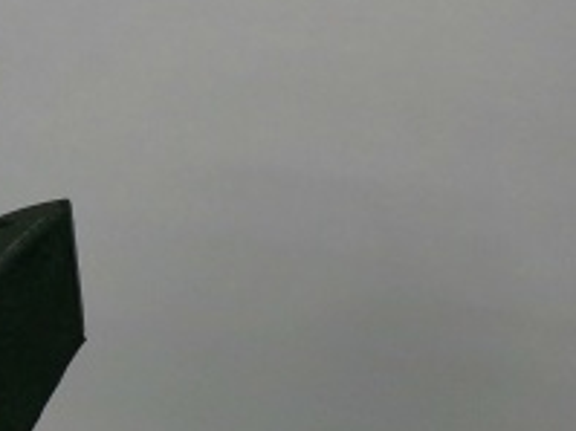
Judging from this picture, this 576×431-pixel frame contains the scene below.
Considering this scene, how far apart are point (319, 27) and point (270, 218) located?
11.1 cm

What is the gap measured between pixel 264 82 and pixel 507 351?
13.7cm

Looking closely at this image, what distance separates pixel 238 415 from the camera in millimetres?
167

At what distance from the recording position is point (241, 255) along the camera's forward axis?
0.199 m

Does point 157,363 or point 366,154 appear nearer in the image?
point 157,363

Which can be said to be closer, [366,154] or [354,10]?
[366,154]

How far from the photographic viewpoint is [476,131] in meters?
0.238

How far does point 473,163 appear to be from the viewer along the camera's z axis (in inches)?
8.93

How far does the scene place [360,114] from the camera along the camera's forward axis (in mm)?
242

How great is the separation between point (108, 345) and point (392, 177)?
10.9 cm

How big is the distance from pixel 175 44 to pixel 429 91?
0.109 metres

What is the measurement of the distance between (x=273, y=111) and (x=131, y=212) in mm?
69

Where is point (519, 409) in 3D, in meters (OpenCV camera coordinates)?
(0.062, 0.052, 0.170)

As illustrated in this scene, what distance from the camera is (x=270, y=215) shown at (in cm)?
20.9

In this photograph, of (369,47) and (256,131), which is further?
(369,47)

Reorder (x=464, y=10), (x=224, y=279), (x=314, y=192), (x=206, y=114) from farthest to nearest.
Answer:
(x=464, y=10) > (x=206, y=114) > (x=314, y=192) > (x=224, y=279)

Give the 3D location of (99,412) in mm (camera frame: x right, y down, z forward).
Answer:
(-49, 51, 166)

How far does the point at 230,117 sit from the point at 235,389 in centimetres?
10.8

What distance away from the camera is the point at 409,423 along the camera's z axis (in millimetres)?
167

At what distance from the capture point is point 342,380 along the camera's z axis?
0.174 meters

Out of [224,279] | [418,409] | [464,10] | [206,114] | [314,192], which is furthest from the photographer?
[464,10]

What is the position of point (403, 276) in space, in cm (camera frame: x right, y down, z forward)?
(3.6, 1.9, 19.6)

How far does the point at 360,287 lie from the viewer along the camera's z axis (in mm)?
193
